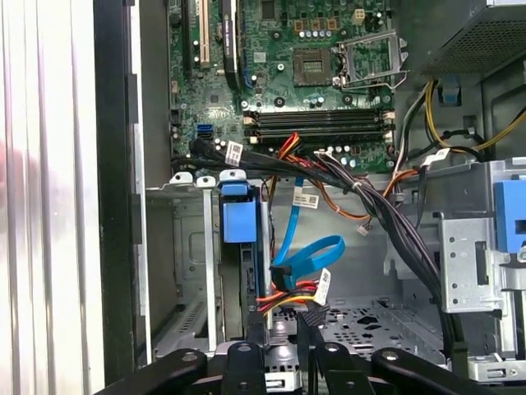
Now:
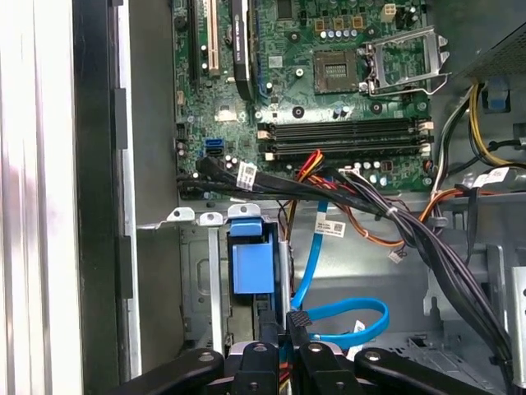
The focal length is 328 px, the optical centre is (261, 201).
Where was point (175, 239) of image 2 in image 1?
[169, 213]
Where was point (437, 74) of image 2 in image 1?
[398, 71]
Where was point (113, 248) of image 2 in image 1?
[127, 203]
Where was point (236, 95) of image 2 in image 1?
[224, 85]
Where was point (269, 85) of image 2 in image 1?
[254, 77]
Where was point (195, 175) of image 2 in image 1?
[187, 156]
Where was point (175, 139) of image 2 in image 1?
[170, 123]
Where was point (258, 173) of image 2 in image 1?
[244, 151]
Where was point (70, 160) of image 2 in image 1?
[71, 142]
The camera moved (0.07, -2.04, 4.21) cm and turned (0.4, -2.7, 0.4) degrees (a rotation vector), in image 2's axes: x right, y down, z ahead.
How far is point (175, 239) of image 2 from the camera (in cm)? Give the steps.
In image 1: (169, 213)
Lens distortion: small
With the camera's turn undone = (169, 213) rotated by (-0.4, 2.7, -0.4) degrees = (186, 216)
Disparity in y = 216 - 239 = -23 px
Pixels from centre = 216 - 201 = 15 px
Depth = (focal length × move down - pixels from centre × move ahead) / disparity = (328 × (-2.04) - 15 × 4.21) / (-23) = (-669.12 - 63.15) / (-23) = -732.27 / (-23) = 31.8 cm
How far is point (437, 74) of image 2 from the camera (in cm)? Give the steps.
In image 1: (398, 71)
Lens distortion: small
With the camera's turn undone = (398, 71) rotated by (-0.4, 2.7, -0.4) degrees = (415, 70)
Disparity in x = 415 - 437 = -22 px
Pixels from centre = 415 - 261 = 154 px
Depth = (focal length × move right - pixels from centre × move ahead) / disparity = (328 × 0.07 - 154 × 4.21) / (-22) = (22.96 - 648.34) / (-22) = -625.38 / (-22) = 28.4 cm
